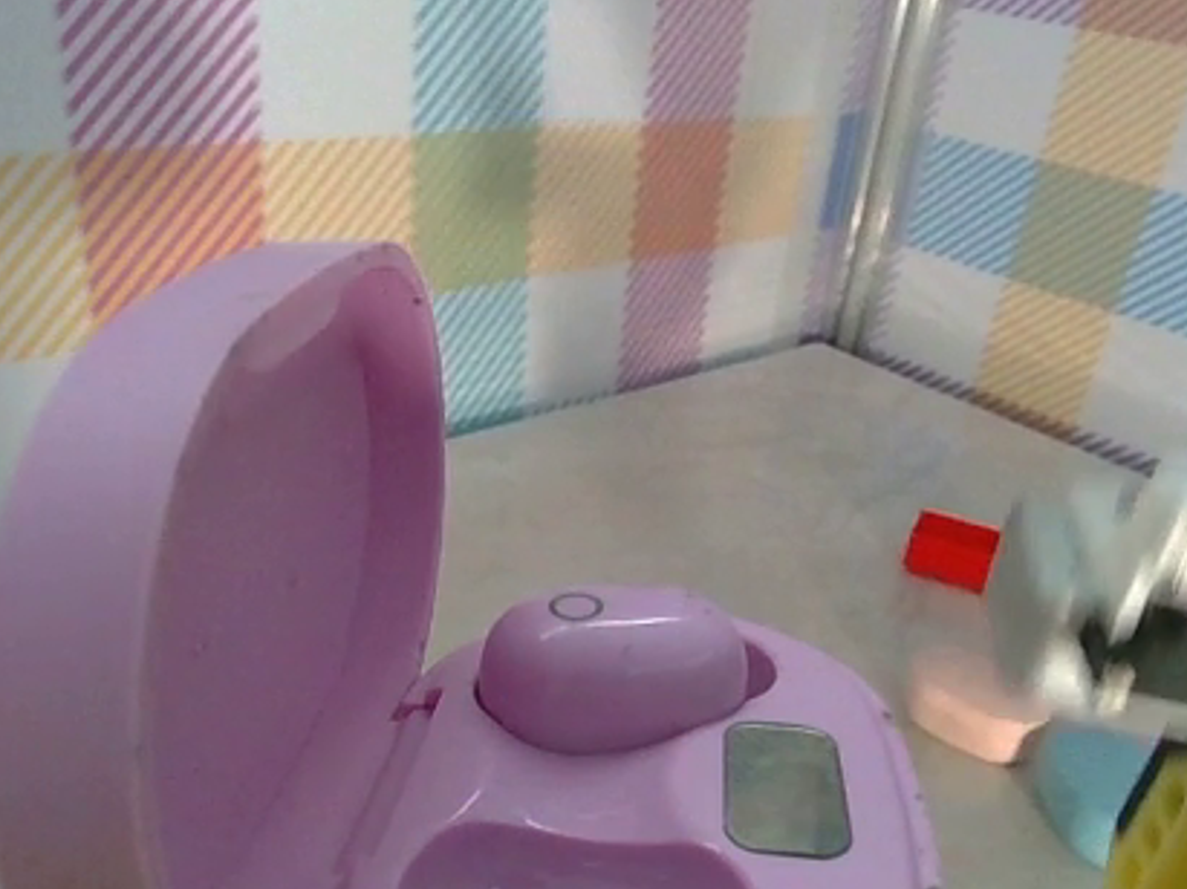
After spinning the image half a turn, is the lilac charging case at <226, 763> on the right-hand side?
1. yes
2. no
1.

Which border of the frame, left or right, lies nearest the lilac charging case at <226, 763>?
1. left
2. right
1.

